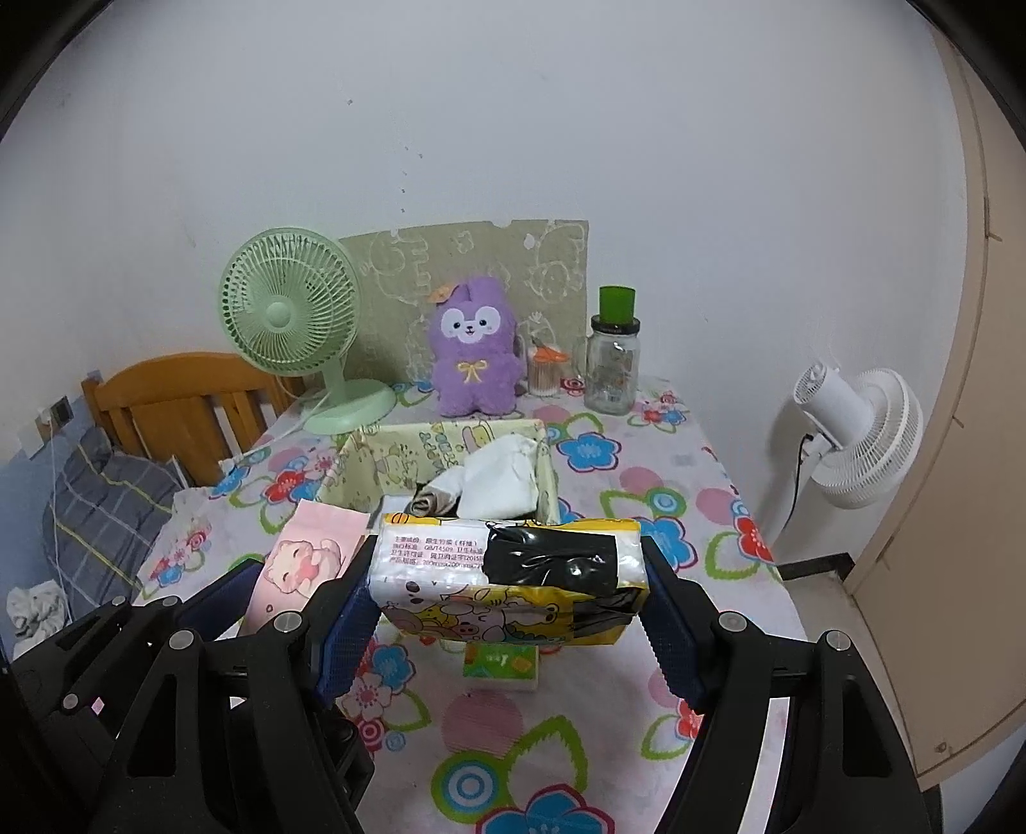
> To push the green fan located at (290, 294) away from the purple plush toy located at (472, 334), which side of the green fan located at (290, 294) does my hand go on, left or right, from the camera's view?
right
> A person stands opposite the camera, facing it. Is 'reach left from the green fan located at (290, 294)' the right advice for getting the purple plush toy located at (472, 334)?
yes
